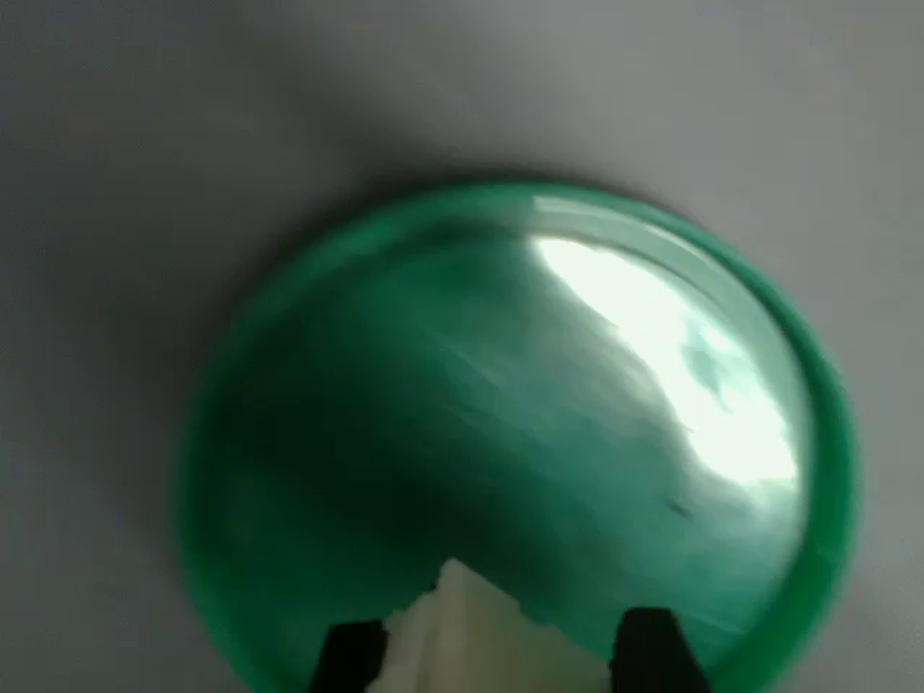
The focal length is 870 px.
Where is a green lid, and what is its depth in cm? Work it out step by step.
Location: (521, 435)
Endpoints: (189, 438), (851, 438)
Size in the image = 851 - 189 = 662 px
Physical size ≈ 9.2 cm
Depth = focal length · physical size / size in the image = 870 · 9.2 / 662 = 12.1 cm
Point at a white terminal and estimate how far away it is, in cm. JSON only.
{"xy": [456, 635], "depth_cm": 9.4}
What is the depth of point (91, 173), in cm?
11.0
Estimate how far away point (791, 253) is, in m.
0.119
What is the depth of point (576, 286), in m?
0.116
